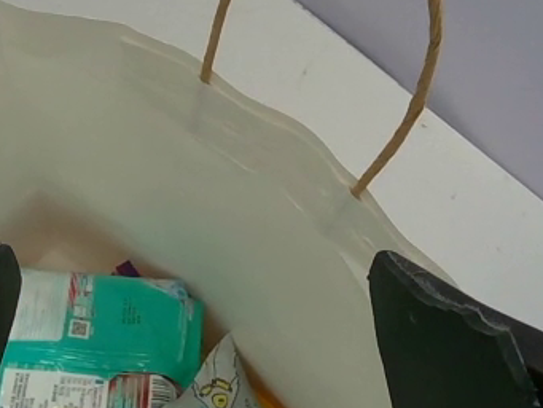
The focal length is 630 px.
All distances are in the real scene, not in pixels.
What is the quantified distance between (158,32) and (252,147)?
41.1 centimetres

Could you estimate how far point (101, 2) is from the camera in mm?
633

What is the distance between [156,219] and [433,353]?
283 mm

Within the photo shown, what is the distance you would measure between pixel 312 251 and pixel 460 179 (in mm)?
393

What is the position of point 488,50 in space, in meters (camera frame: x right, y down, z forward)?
(0.198, -0.142, 0.588)

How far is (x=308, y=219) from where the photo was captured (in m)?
0.277

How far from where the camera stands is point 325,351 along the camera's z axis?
32.7 cm

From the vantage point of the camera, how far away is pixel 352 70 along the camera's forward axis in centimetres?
66.7

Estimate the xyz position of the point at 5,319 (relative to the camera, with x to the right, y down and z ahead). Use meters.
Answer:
(-0.061, 0.026, 0.138)

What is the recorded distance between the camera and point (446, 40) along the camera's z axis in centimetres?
61.0

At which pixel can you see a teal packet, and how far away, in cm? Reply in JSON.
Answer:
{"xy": [93, 364], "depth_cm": 36.6}

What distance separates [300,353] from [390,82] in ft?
1.308

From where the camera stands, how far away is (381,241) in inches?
9.71

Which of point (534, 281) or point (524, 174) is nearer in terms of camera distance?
point (534, 281)

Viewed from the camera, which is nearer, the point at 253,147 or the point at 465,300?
the point at 465,300

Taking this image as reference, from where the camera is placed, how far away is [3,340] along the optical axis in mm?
137

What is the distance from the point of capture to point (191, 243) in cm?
37.6

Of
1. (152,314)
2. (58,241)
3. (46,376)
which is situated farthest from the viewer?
(58,241)
